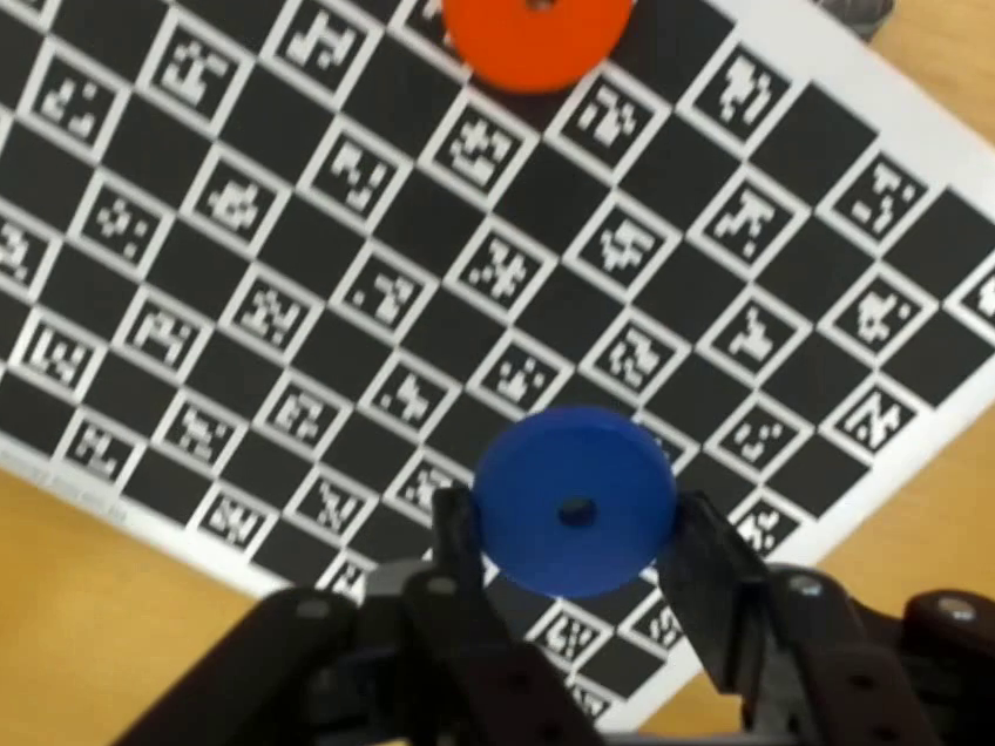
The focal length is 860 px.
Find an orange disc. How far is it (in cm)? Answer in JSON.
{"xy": [530, 42], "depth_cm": 16.9}
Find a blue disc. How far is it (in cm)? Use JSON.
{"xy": [572, 490], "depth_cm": 15.8}
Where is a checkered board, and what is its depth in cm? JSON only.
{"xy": [175, 238], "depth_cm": 20.1}
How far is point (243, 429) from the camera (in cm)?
22.4
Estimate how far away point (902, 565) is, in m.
0.250
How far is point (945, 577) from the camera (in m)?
0.251
